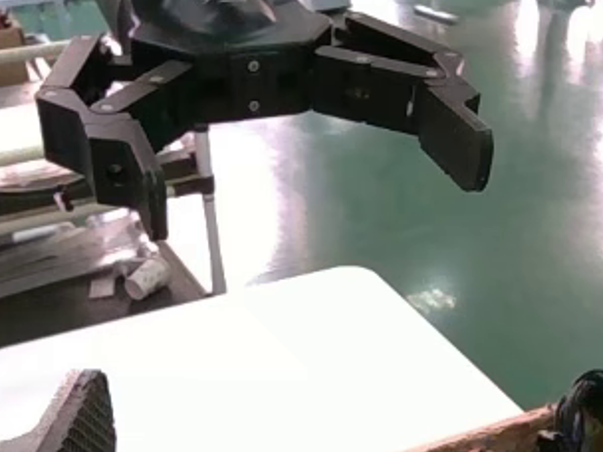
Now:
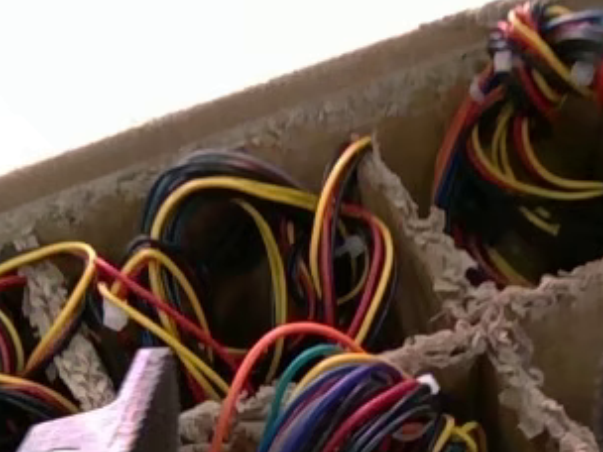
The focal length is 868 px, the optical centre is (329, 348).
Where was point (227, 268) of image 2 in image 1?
out of view
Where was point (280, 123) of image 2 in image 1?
out of view
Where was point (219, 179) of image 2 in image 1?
out of view
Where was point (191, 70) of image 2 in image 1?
[247, 417]
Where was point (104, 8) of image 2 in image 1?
[183, 367]
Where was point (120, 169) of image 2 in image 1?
out of view
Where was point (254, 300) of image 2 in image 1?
out of view
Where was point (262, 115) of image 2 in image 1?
out of view
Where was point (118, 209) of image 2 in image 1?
out of view
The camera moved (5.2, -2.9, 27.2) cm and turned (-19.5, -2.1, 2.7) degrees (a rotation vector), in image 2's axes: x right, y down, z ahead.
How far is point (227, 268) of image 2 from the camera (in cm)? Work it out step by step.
Same point in image 1: out of view, so can't triangulate
Estimated depth ≈ 23.9 cm
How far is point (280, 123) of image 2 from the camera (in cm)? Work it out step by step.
Same point in image 1: out of view, so can't triangulate
Estimated depth ≈ 24.1 cm
